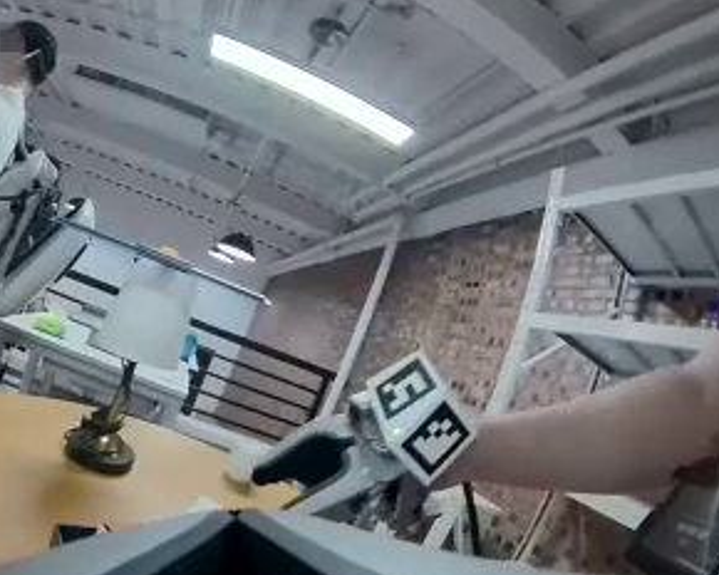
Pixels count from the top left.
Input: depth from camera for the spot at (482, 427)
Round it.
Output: The depth is 34 cm.
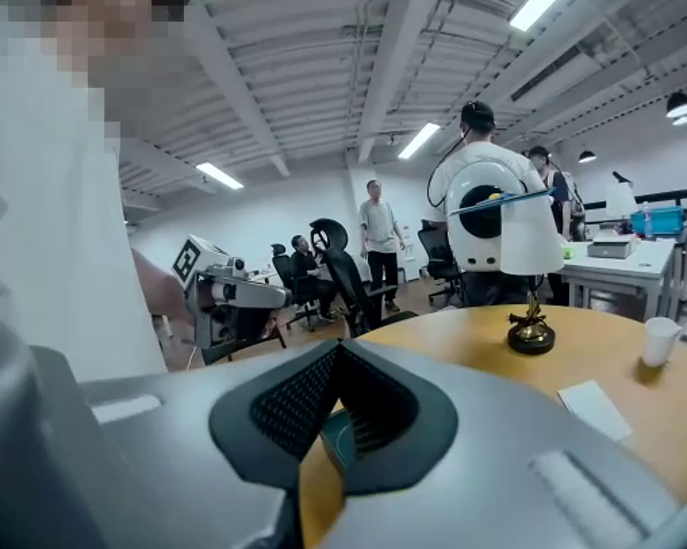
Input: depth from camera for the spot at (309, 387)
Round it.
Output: The depth is 9 cm.
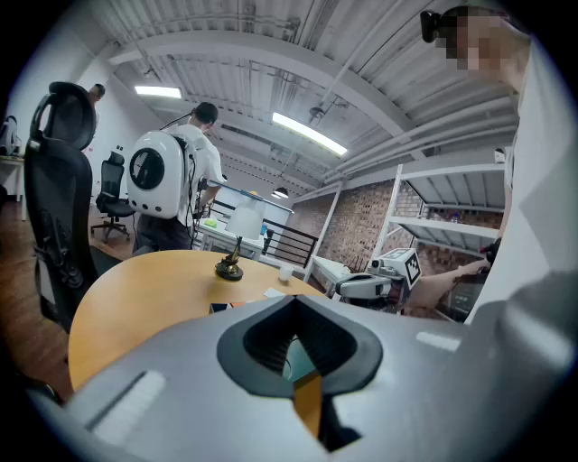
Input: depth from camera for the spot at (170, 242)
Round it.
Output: The depth is 73 cm.
